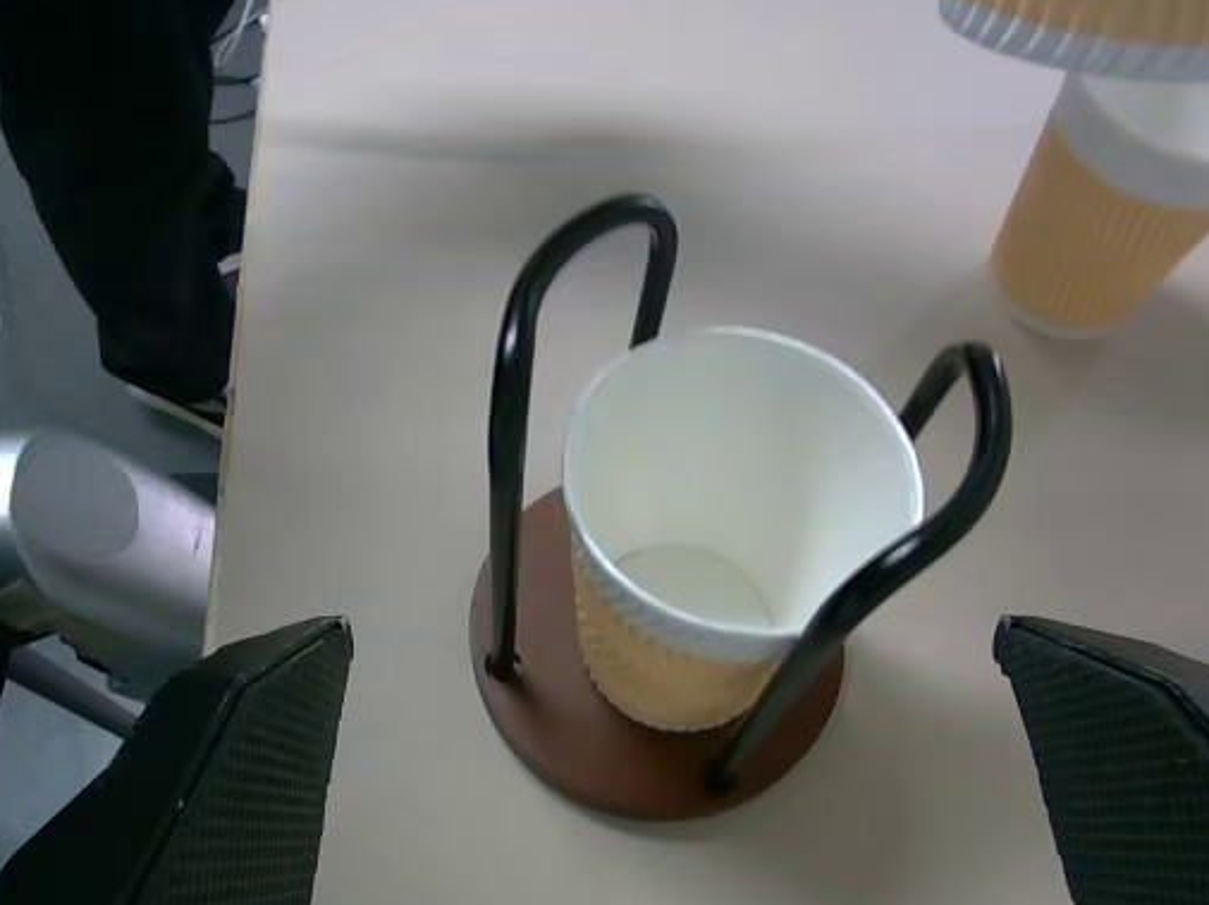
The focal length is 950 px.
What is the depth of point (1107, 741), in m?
0.083
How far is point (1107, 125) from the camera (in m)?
0.279
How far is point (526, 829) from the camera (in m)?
0.247
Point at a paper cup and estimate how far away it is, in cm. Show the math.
Location: (1140, 165)
Edge pixels: (1059, 96), (1200, 237)
Span in pixels = √((1200 - 1059)² + (237 - 96)²) = 199 px
Real span ≈ 6.3 cm
Depth = focal length · real span / span in pixels = 950 · 6.3 / 199 = 30.1 cm
